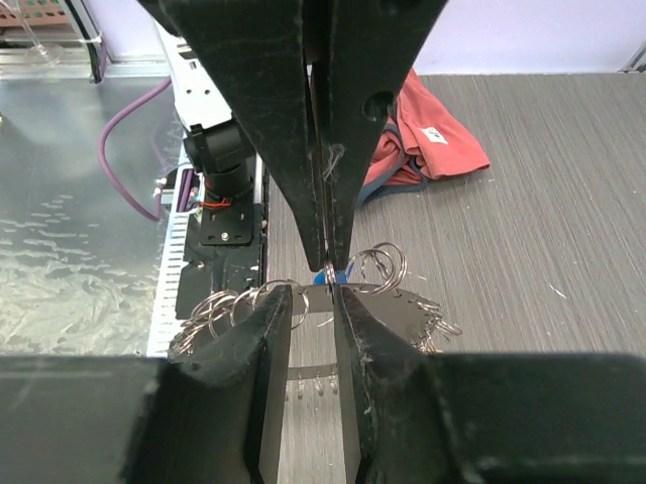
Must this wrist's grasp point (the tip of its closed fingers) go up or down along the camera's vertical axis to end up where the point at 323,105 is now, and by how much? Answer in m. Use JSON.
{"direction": "up", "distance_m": 0.052}

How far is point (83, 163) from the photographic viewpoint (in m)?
0.597

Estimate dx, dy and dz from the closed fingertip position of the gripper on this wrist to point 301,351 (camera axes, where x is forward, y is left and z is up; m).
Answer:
(0.314, 0.017, -0.105)

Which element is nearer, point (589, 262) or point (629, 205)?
point (589, 262)

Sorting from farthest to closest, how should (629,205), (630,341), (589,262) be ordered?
(629,205)
(589,262)
(630,341)

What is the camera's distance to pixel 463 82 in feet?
2.304

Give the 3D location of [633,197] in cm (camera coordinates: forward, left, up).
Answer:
(58.0, -46.7, 7.3)

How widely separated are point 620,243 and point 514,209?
0.477 feet

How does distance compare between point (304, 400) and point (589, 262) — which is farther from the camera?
point (589, 262)

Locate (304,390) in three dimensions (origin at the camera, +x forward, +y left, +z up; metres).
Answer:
(0.441, 0.015, -0.161)

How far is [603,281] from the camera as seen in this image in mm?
511

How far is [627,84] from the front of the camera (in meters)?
0.705

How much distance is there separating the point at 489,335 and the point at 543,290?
102 mm

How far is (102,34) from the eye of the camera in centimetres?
67.3

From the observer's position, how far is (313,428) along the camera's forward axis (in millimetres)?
422

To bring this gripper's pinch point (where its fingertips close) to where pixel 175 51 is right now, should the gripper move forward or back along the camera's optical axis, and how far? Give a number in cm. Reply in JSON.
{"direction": "forward", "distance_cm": 22.2}

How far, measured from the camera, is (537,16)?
684 millimetres

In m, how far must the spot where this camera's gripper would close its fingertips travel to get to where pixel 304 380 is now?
0.323

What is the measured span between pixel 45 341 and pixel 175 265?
0.169m

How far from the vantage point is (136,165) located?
59.7 cm

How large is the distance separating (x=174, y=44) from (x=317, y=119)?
1.095 feet

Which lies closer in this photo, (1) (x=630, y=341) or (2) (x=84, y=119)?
(1) (x=630, y=341)

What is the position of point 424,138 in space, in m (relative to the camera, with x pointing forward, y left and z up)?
(0.546, -0.148, 0.149)

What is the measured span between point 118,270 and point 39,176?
0.719 feet

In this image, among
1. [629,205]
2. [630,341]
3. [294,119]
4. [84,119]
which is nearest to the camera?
[294,119]

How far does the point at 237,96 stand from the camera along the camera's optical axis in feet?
0.287

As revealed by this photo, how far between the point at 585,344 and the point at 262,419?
0.520 meters
